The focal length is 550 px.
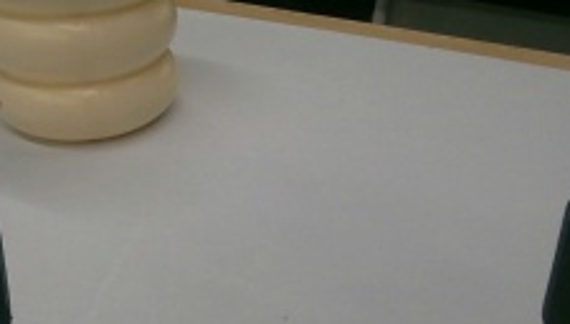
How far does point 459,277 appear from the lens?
21.3 centimetres

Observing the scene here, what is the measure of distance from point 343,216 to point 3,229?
0.468 feet

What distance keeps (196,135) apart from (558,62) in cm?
32.8

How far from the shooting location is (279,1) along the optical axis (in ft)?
5.769

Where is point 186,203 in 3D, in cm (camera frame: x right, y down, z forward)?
(-4.4, 1.8, 23.9)

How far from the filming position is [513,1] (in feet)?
5.274

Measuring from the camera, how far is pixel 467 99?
34.8cm

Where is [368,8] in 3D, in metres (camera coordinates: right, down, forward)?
(0.247, -0.460, 1.734)

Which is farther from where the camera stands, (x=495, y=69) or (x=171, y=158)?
(x=495, y=69)

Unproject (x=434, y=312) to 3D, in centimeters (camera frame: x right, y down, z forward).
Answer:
(5.2, 5.3, 19.7)

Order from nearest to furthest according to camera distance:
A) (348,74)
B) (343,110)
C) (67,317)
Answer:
1. (67,317)
2. (343,110)
3. (348,74)

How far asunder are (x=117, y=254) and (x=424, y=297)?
11.7 cm

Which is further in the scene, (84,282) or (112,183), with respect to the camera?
(112,183)

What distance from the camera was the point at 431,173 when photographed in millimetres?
274

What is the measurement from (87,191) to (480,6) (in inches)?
63.09

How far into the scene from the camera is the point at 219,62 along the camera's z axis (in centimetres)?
37.4

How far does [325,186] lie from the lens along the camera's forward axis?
0.850 ft

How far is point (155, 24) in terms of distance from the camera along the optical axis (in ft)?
0.863

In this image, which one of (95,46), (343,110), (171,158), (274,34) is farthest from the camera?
(274,34)

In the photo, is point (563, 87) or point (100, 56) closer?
point (100, 56)

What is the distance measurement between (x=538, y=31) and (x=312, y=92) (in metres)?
1.476

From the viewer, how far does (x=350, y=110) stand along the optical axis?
1.069 ft

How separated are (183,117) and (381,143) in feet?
0.353
